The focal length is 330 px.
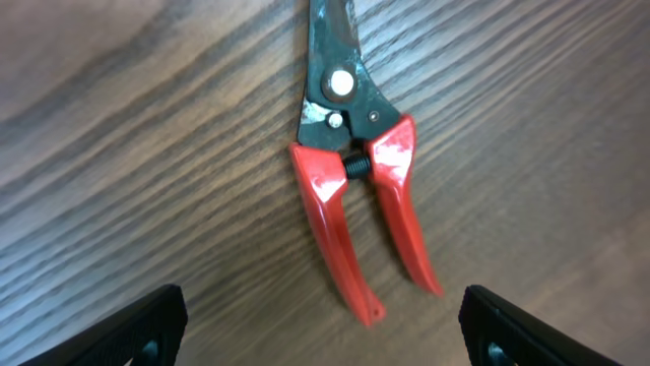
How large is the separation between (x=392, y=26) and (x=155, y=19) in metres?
0.088

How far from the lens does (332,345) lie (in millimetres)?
183

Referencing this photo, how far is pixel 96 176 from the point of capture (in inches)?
4.95

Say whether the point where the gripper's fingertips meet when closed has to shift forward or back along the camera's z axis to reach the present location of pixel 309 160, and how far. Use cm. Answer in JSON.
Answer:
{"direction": "forward", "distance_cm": 3.6}

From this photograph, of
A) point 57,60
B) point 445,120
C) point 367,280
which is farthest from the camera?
point 367,280

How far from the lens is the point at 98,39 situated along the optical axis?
0.365 ft

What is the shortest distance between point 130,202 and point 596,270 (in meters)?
0.276

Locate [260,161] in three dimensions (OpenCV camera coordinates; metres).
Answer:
(-0.027, -0.010, 0.138)

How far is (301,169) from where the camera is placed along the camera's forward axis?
131 mm

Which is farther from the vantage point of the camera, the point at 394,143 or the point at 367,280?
the point at 367,280

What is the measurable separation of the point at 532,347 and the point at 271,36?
0.122 meters

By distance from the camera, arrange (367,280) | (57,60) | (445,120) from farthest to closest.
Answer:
1. (367,280)
2. (445,120)
3. (57,60)

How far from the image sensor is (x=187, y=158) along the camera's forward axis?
13.1cm

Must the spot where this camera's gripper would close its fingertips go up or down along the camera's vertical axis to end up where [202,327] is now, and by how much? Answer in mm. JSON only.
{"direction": "down", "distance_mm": 36}

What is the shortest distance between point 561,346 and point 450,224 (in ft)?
0.374

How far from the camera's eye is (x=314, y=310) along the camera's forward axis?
0.562 ft

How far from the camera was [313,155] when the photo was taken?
0.430 ft

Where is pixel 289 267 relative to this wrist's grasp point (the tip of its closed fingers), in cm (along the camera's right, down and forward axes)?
(-1.6, 0.6, 6.4)

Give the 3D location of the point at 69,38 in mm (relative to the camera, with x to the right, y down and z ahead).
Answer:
(-86, -49, 110)

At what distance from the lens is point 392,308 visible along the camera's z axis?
18.3cm

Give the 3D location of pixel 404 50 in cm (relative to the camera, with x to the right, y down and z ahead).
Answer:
(3.3, -5.6, 13.7)

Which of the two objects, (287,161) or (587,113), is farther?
(587,113)

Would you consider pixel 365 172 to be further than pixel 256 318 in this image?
No

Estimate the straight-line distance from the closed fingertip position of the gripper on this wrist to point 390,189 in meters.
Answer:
0.061

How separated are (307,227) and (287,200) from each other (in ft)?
0.054

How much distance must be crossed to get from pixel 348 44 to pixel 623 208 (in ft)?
0.671

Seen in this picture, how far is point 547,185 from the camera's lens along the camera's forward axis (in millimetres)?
180
